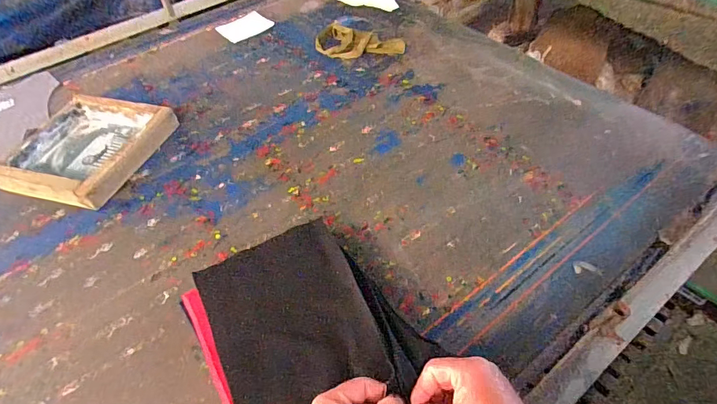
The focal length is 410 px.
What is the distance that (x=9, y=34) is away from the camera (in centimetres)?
149.4

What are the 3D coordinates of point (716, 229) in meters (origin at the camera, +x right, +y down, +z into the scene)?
(0.544, 0.042, 0.624)

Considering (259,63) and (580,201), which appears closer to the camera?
(580,201)

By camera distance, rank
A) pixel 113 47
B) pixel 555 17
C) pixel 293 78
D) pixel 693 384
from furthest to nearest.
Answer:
pixel 555 17 > pixel 693 384 > pixel 113 47 > pixel 293 78

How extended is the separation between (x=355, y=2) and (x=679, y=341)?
151.9 cm

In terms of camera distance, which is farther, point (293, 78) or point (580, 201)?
point (293, 78)

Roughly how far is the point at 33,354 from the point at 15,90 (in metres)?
0.737

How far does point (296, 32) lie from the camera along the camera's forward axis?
106.8cm

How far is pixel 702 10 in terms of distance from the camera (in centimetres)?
110.3

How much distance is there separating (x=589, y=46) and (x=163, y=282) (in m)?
2.115

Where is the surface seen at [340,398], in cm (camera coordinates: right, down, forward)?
(-1.7, 19.0, 39.8)

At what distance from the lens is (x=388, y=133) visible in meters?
0.801

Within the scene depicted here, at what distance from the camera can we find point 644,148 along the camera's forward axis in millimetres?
732

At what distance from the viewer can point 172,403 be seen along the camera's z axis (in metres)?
0.500

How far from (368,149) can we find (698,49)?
1067mm

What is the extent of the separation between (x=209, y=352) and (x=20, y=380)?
0.830 feet

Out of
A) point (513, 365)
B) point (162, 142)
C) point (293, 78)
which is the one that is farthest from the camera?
point (293, 78)

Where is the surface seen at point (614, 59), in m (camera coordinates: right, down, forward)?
(1.209, -0.672, 1.935)

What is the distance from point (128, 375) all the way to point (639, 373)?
149.2 centimetres

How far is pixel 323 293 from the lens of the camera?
1.778 feet

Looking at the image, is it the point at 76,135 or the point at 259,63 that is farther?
the point at 259,63

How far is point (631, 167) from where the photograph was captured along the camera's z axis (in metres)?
0.703

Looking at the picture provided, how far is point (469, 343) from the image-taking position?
1.715 feet
